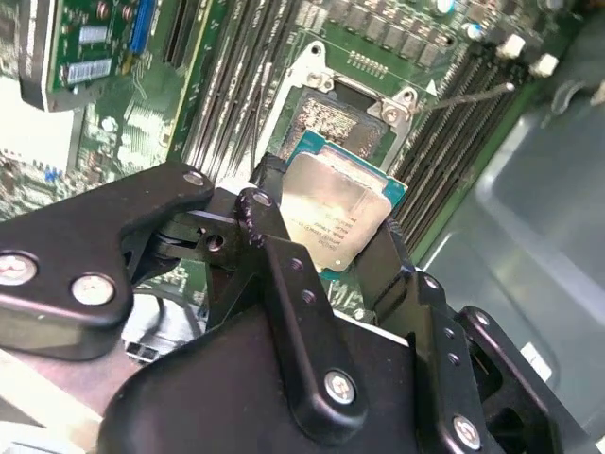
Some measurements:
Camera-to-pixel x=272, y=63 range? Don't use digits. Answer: Eight inches.
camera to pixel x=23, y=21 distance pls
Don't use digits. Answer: Five inches.
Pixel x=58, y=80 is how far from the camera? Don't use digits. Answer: Six inches.
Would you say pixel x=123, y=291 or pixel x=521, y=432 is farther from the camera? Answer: Pixel x=521, y=432.
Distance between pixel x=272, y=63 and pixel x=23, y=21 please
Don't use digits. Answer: Four inches.
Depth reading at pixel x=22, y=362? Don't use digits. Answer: Two inches.
